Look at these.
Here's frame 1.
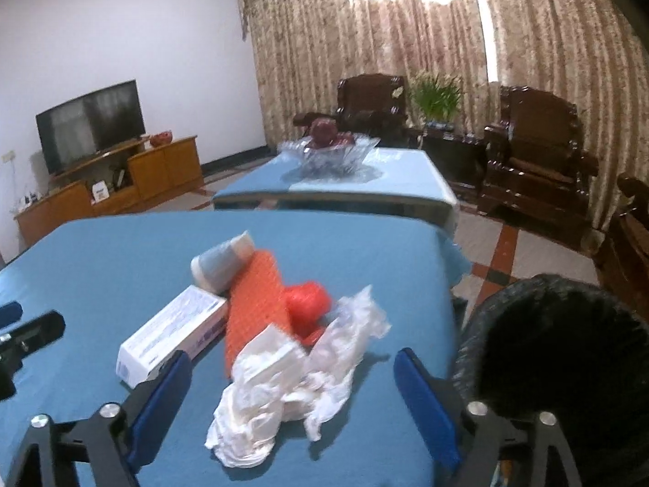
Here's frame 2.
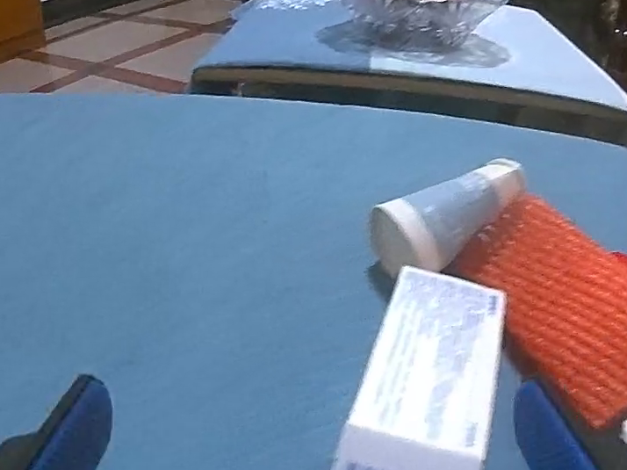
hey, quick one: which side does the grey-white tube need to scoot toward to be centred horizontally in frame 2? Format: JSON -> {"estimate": "left"}
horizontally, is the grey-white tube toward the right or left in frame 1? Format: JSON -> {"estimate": "left"}
